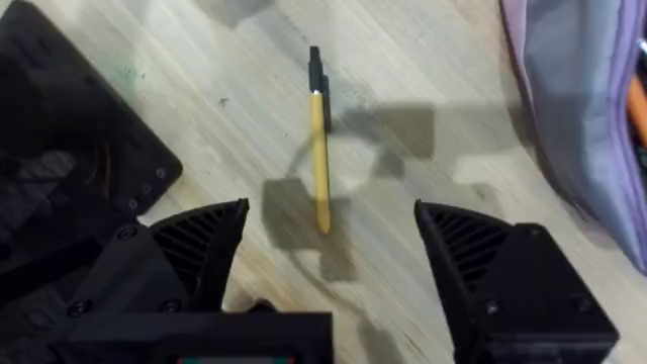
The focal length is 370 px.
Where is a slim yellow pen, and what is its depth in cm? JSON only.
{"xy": [315, 67], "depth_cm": 28.3}
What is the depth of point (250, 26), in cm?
29.3
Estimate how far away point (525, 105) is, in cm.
26.9
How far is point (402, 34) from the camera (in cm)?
27.5
